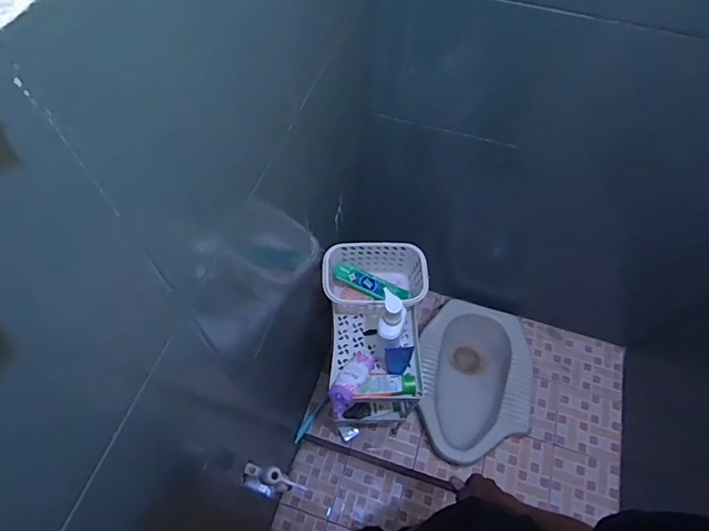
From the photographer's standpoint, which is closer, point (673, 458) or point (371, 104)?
point (371, 104)

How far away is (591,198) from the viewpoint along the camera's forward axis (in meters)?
1.455

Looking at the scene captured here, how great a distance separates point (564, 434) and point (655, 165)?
2.824 feet

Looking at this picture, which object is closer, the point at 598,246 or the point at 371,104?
the point at 371,104

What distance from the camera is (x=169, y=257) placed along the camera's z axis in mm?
1021

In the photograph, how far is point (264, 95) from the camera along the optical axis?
40.01 inches

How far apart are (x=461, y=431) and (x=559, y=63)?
1.111 metres

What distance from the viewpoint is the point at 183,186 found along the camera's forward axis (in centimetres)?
104.5

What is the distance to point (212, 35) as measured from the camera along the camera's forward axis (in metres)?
0.948

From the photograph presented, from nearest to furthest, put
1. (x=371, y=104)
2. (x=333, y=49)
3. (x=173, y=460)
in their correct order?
(x=333, y=49) < (x=371, y=104) < (x=173, y=460)

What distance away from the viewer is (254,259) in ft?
3.825

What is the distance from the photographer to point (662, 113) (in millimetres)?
1095

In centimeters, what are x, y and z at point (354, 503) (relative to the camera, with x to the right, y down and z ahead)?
(-0.1, 78.9, 149.7)

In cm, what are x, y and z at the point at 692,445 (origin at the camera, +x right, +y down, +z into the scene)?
(119.0, 63.6, 159.1)

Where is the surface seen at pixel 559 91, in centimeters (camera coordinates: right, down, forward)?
(57.4, -48.9, 126.8)

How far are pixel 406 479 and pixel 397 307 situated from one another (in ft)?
3.112

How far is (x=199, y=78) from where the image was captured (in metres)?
0.982

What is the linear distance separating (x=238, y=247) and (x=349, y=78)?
1.588 ft

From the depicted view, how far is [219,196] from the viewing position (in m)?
1.086

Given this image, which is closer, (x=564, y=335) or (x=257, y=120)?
(x=257, y=120)

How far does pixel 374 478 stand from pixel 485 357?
573 mm

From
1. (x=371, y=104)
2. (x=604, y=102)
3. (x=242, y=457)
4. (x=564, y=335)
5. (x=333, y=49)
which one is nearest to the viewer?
(x=333, y=49)

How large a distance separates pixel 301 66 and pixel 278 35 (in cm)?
7.6
